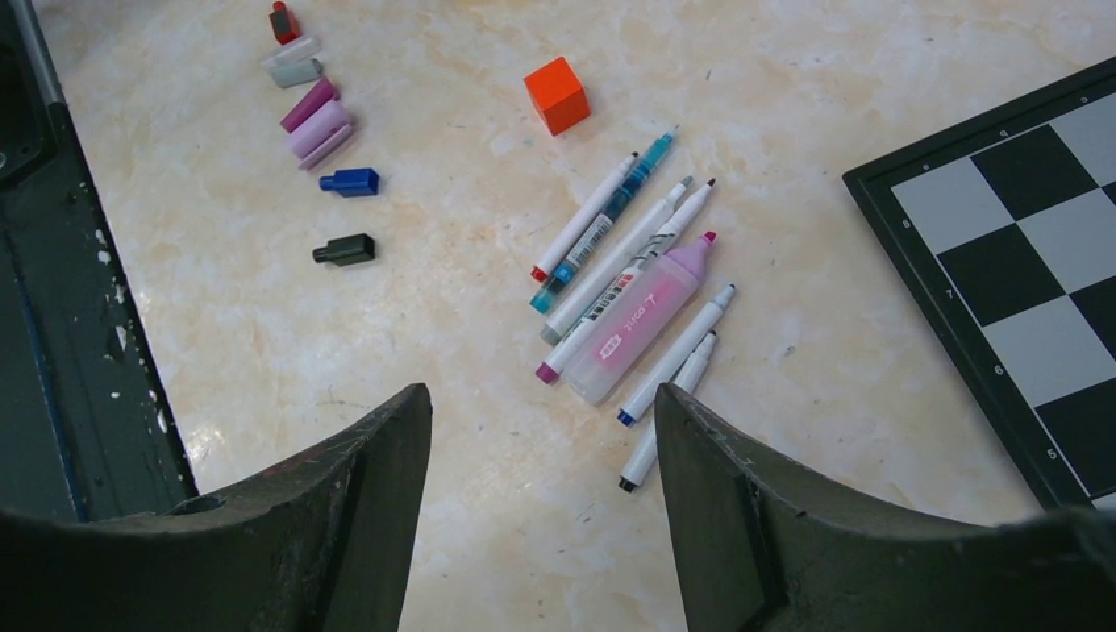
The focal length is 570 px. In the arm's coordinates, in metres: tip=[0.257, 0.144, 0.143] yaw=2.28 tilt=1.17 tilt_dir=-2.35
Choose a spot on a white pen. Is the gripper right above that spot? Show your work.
White pen: at (637, 404)
Going straight down, the gripper lands at: (598, 440)
Error right in the picture ≈ 0.020 m
Error up in the picture ≈ 0.016 m
Picture right, in the arm's axes = (cos(yaw), sin(yaw)) = (cos(2.28), sin(2.28)) = (-0.651, 0.759)
Picture up, in the arm's axes = (-sin(yaw), cos(yaw)) = (-0.759, -0.651)
Move = error right * picture right + error up * picture up = 0.020 * (-0.651, 0.759) + 0.016 * (-0.759, -0.651) = (-0.025, 0.005) m
Goal = tip + move = (0.257, 0.144) + (-0.025, 0.005) = (0.232, 0.149) m
Distance to move = sqrt((-0.025)^2 + 0.005^2) = 0.025 m
Lined up (within 0.02 m)? 0.025 >= 0.02, so no
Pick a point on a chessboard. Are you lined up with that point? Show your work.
Chessboard: at (986, 203)
Going straight down, the gripper lands at: (598, 440)
Error right in the picture ≈ 0.174 m
Error up in the picture ≈ 0.097 m
Picture right, in the arm's axes = (cos(yaw), sin(yaw)) = (cos(2.28), sin(2.28)) = (-0.651, 0.759)
Picture up, in the arm's axes = (-sin(yaw), cos(yaw)) = (-0.759, -0.651)
Move = error right * picture right + error up * picture up = 0.174 * (-0.651, 0.759) + 0.097 * (-0.759, -0.651) = (-0.187, 0.069) m
Goal = tip + move = (0.257, 0.144) + (-0.187, 0.069) = (0.070, 0.213) m
Distance to move = sqrt((-0.187)^2 + 0.069^2) = 0.199 m
Lined up (within 0.02 m)? 0.199 >= 0.02, so no
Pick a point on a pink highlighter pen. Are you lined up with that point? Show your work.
Pink highlighter pen: at (649, 303)
Going straight down, the gripper lands at: (598, 440)
Error right in the picture ≈ 0.027 m
Error up in the picture ≈ 0.062 m
Picture right, in the arm's axes = (cos(yaw), sin(yaw)) = (cos(2.28), sin(2.28)) = (-0.651, 0.759)
Picture up, in the arm's axes = (-sin(yaw), cos(yaw)) = (-0.759, -0.651)
Move = error right * picture right + error up * picture up = 0.027 * (-0.651, 0.759) + 0.062 * (-0.759, -0.651) = (-0.065, -0.020) m
Goal = tip + move = (0.257, 0.144) + (-0.065, -0.020) = (0.192, 0.124) m
Distance to move = sqrt((-0.065)^2 + (-0.020)^2) = 0.068 m
Lined up (within 0.02 m)? 0.068 >= 0.02, so no
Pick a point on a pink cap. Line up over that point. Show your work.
Pink cap: at (323, 92)
Going straight down, the gripper lands at: (598, 440)
Error right in the picture ≈ -0.167 m
Error up in the picture ≈ 0.212 m
Picture right, in the arm's axes = (cos(yaw), sin(yaw)) = (cos(2.28), sin(2.28)) = (-0.651, 0.759)
Picture up, in the arm's axes = (-sin(yaw), cos(yaw)) = (-0.759, -0.651)
Move = error right * picture right + error up * picture up = -0.167 * (-0.651, 0.759) + 0.212 * (-0.759, -0.651) = (-0.052, -0.265) m
Goal = tip + move = (0.257, 0.144) + (-0.052, -0.265) = (0.205, -0.121) m
Distance to move = sqrt((-0.052)^2 + (-0.265)^2) = 0.270 m
Lined up to begin with (within 0.02 m)? 0.270 >= 0.02, so no
